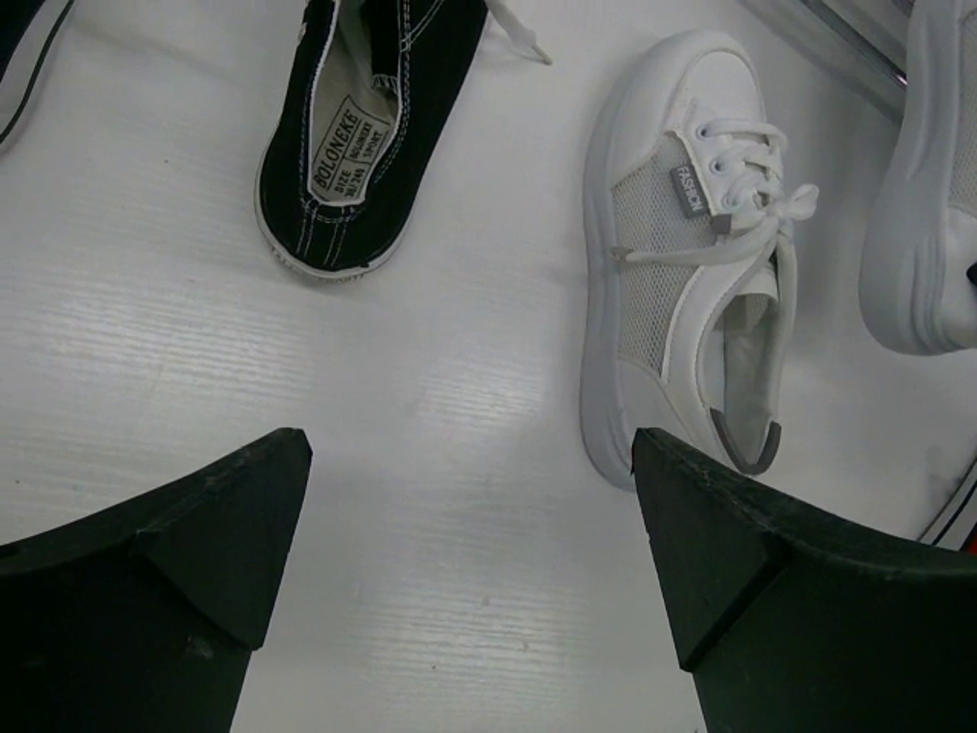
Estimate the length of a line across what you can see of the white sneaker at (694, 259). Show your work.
Physical size ≈ 9.5 cm
Edges: (590, 258), (796, 261)
Apparent size = sqrt((796 - 590)^2 + (261 - 258)^2) = 206 px
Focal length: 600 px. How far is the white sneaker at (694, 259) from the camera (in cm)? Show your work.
Distance = focal length * physical size / apparent size = 600 * 9.5 / 206 = 27.7 cm
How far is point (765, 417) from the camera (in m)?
0.25
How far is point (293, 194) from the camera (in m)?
0.21
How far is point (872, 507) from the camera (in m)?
0.37
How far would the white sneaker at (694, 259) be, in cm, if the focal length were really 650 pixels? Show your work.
Distance = focal length * physical size / apparent size = 650 * 9.5 / 206 = 30.0 cm
